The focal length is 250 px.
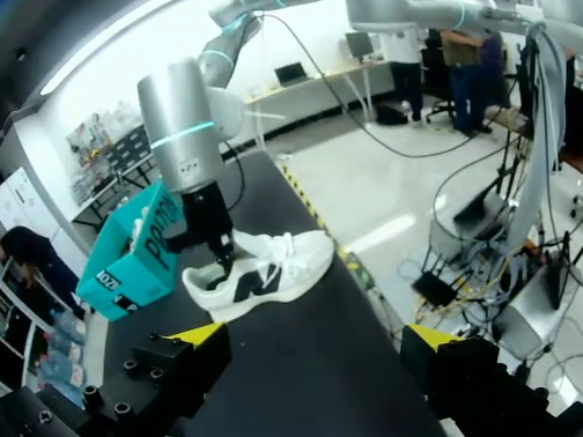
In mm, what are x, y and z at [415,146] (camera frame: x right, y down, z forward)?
(1266, -771, 2221)

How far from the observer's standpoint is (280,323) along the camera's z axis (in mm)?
406

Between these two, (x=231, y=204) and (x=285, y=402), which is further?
(x=231, y=204)

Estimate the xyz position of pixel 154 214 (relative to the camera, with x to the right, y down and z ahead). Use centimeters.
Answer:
(-40.0, -1.7, 63.3)

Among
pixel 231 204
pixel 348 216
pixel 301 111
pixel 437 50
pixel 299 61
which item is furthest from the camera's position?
pixel 301 111

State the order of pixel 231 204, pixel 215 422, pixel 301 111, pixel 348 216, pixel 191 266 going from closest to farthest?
pixel 215 422 < pixel 191 266 < pixel 231 204 < pixel 348 216 < pixel 301 111

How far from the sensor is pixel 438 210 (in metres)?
1.485

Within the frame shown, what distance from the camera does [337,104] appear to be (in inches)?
132.96

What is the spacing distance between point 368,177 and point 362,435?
2.017m

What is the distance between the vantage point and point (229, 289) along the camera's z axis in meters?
0.401

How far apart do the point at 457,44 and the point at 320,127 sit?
219.3 cm

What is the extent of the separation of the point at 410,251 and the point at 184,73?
1.415m

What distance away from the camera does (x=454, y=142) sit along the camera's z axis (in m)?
2.086

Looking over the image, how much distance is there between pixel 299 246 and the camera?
1.475 ft

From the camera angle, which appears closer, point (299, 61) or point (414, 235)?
point (414, 235)

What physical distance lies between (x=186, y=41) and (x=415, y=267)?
3337 mm

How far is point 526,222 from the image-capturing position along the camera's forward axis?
1.885 ft

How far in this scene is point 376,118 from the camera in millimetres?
2891

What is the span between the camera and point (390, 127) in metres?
2.685

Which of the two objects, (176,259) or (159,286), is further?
(176,259)

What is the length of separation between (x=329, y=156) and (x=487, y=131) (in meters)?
1.925

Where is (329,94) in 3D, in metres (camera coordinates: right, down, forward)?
(0.511, -1.838, 3.239)

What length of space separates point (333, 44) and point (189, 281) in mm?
3525
